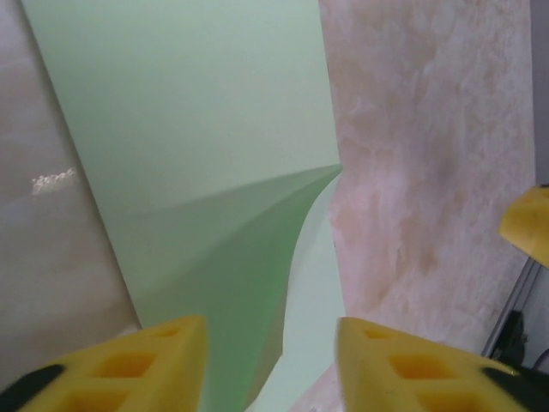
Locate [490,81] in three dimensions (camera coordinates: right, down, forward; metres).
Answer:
(0.206, -0.119, 0.311)

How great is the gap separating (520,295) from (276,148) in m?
0.46

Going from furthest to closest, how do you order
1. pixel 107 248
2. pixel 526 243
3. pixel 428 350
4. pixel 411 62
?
pixel 411 62 → pixel 526 243 → pixel 107 248 → pixel 428 350

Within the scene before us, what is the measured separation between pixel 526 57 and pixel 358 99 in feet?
1.18

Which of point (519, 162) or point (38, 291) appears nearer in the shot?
point (38, 291)

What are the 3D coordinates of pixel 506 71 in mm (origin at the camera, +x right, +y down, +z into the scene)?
(244, -141, 343)

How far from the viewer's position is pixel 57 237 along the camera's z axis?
8.6 centimetres

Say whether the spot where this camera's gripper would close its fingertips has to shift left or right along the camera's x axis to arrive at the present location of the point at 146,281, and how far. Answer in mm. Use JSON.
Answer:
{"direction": "left", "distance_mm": 38}

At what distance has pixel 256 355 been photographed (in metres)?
0.13

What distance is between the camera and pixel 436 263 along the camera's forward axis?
0.25m

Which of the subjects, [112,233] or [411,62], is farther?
[411,62]

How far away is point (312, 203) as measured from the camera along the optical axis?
0.15m

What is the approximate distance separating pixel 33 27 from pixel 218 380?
12.0 centimetres

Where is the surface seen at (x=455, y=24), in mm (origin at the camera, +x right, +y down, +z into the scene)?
(141, -139, 252)

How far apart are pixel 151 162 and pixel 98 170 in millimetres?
15

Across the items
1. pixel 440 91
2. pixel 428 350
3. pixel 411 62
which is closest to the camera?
pixel 428 350

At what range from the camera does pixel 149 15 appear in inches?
3.91

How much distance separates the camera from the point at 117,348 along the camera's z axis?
71 mm

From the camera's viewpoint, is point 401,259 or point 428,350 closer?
point 428,350

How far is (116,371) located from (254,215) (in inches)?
2.81

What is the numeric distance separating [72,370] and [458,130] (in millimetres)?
290

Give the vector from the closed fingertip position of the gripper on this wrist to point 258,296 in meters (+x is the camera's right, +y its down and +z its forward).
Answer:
(-0.005, 0.000, 0.039)

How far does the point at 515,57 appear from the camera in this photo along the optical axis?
14.37 inches

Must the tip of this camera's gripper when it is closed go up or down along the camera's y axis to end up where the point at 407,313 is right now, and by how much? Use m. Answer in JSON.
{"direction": "down", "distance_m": 0.035}

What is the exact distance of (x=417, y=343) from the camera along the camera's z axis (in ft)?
0.24

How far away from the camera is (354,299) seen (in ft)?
0.59

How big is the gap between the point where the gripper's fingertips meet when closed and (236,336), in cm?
3.8
